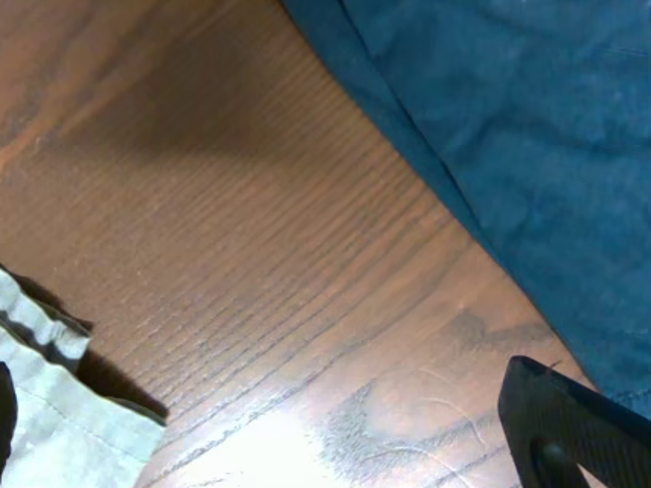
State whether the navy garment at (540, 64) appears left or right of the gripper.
right

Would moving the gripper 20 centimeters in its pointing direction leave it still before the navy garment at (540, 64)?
No.

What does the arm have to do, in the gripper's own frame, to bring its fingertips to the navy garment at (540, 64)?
13.3 centimeters right; 4.3 centimeters up; 16.8 centimeters forward.

